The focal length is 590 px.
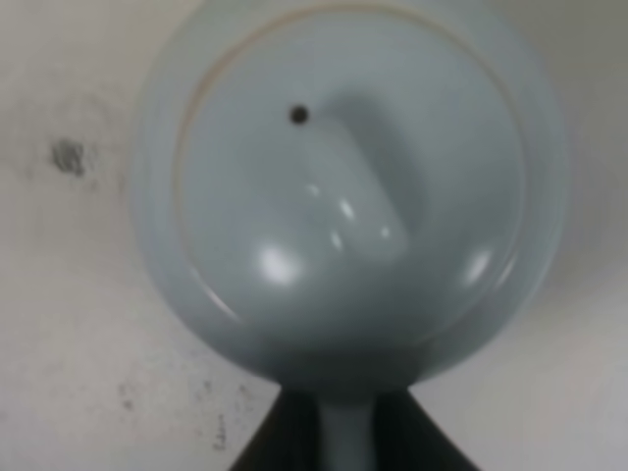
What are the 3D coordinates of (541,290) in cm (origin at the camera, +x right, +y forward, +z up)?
(6.3, 16.5, -1.4)

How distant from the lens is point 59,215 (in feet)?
0.539

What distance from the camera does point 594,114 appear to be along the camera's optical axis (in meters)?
0.157

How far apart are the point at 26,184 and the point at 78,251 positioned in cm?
2.3

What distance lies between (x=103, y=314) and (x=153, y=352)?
0.70 inches

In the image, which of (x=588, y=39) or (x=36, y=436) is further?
(x=36, y=436)

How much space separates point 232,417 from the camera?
0.565ft

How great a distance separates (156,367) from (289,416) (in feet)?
0.267

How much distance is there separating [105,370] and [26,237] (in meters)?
0.043

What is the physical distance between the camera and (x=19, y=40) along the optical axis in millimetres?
157

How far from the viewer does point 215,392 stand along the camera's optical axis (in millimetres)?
171

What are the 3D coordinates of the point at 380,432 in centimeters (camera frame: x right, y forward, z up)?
(1.1, 10.0, -3.3)

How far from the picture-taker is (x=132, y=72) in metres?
0.157

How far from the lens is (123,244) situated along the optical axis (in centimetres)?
16.5

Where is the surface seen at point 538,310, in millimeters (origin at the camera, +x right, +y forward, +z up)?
(63, 166, -20)

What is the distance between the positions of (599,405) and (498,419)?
0.093 feet

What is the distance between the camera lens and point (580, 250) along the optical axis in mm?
163

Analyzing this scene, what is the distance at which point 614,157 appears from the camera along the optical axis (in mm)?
159

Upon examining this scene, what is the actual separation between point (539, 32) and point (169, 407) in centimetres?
14.3
